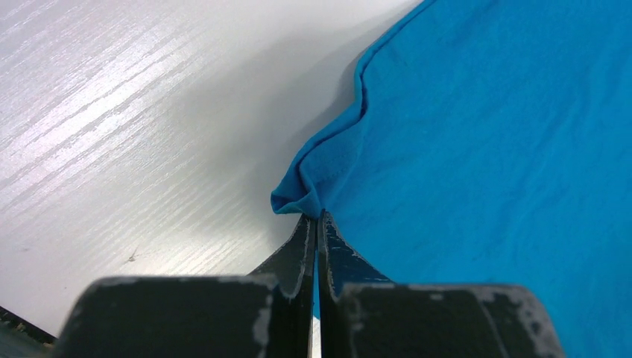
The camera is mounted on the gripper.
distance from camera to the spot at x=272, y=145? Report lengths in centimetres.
17.3cm.

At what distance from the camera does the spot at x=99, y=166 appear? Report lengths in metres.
0.146m.

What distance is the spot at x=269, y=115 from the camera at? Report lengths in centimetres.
16.9cm.

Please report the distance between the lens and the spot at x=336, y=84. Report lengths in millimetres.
179mm.

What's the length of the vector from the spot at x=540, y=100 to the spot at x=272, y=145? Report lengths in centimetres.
20.1cm.

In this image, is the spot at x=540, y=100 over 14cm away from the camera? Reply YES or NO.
YES.

